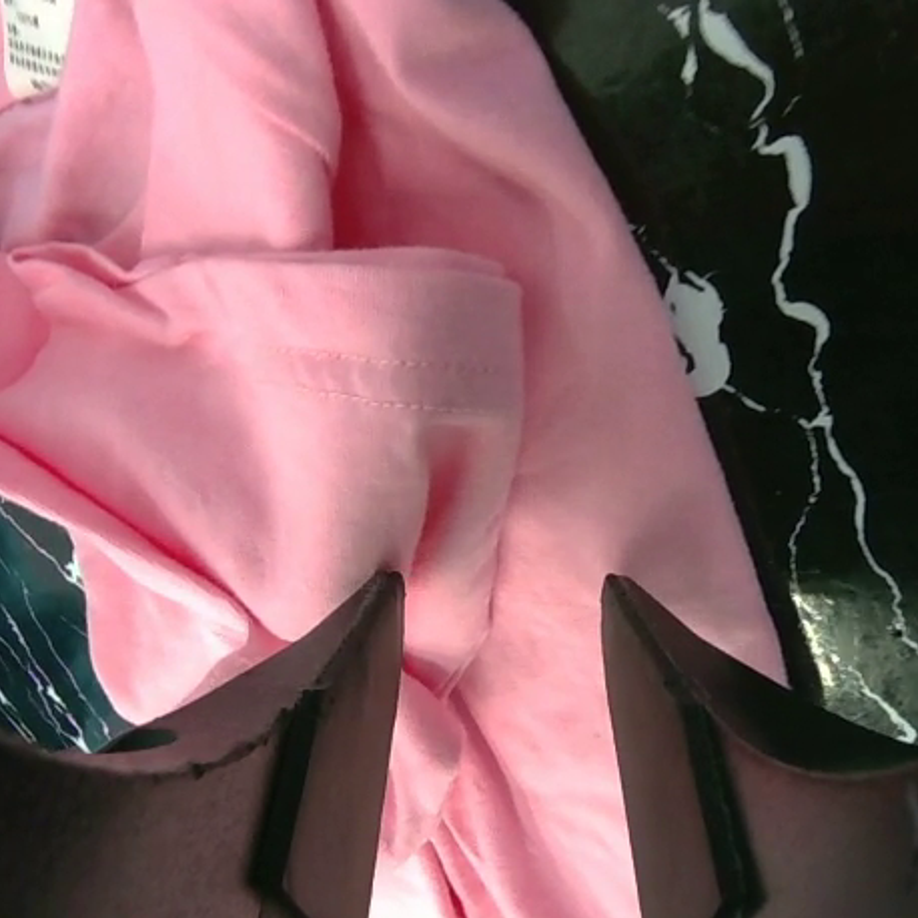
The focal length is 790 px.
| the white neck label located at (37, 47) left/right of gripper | Left |
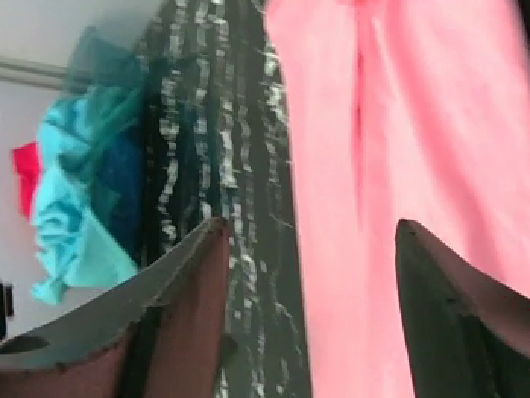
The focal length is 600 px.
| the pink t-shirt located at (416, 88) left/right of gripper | Right |
